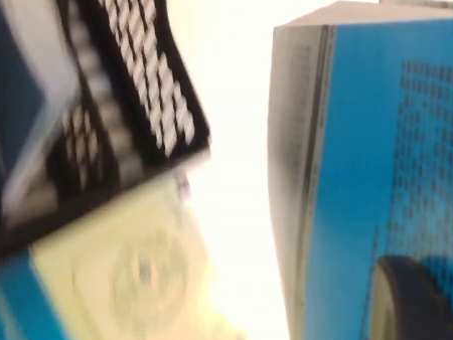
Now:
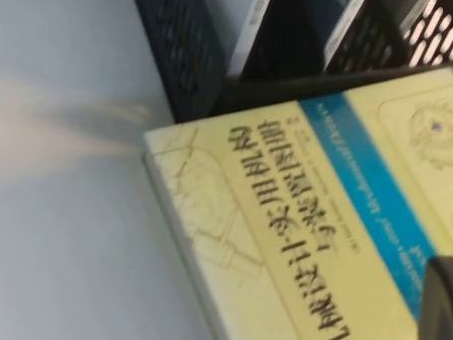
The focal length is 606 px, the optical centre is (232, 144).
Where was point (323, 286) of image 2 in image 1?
out of view
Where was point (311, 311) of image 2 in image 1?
out of view
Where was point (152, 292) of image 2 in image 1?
out of view
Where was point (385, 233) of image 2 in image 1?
out of view
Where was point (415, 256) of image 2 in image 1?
out of view
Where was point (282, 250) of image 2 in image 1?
out of view
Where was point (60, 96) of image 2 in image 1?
out of view
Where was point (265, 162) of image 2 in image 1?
out of view
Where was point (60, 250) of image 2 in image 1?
out of view
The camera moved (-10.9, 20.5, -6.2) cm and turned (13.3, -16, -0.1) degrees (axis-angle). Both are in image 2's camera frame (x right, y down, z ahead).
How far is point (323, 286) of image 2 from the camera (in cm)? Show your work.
In image 1: out of view, so can't triangulate
Depth by eye ≈ 34.8 cm
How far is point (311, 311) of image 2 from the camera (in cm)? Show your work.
In image 1: out of view, so can't triangulate
Depth by eye ≈ 33.7 cm
